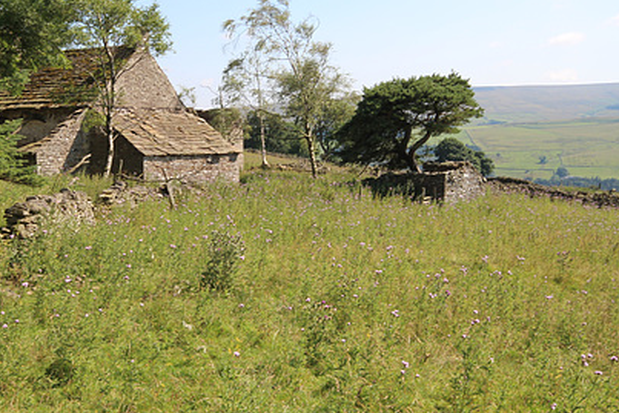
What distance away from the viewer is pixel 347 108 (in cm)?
3387

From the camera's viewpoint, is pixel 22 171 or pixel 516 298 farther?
pixel 516 298

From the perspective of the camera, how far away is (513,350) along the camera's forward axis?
21.1ft

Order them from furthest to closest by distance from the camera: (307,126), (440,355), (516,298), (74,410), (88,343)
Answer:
(307,126)
(516,298)
(440,355)
(88,343)
(74,410)

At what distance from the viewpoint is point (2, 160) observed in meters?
6.48

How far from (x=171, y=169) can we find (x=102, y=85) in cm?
502

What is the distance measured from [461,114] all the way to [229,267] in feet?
85.4

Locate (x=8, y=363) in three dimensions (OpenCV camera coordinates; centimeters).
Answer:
(-295, 154, 421)

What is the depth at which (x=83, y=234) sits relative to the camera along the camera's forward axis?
7472 mm

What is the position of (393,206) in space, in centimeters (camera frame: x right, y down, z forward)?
(251, -3, 1439)

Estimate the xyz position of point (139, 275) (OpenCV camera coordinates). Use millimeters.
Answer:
(-2550, 1024, 6567)

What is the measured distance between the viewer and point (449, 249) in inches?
434

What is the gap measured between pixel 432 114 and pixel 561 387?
2645cm

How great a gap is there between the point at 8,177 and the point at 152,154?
13.6m

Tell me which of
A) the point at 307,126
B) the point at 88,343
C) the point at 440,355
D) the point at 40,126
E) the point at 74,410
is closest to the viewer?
the point at 74,410

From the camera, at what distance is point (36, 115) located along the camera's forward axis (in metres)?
20.2

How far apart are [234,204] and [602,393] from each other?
864 centimetres

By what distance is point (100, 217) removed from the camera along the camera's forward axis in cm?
938

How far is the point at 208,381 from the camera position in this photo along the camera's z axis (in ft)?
15.6

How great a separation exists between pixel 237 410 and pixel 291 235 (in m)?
6.54

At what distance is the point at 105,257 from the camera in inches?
263

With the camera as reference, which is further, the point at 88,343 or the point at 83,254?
the point at 83,254

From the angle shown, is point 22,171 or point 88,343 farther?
point 22,171
